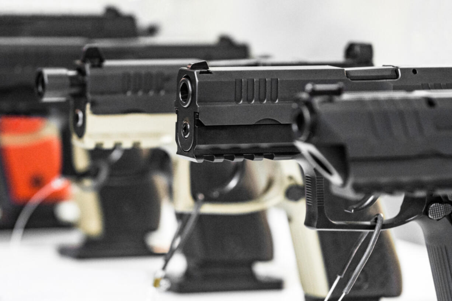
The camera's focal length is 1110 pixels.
Query: whats closer to the camera the gun display stand base located at x=222, y=281 or the pistol grip located at x=333, y=257
Answer in a sentence.
Result: In the comparison between the gun display stand base located at x=222, y=281 and the pistol grip located at x=333, y=257, the closer to the camera is the pistol grip.
Query: whats closer to the camera the point at x=146, y=96 or the point at x=90, y=191
Answer in a sentence.
Result: In the comparison between the point at x=146, y=96 and the point at x=90, y=191, the closer to the camera is the point at x=146, y=96.
Query: whats closer to the camera the point at x=13, y=108 or the point at x=235, y=74
Answer in a sentence.
Result: In the comparison between the point at x=13, y=108 and the point at x=235, y=74, the closer to the camera is the point at x=235, y=74.
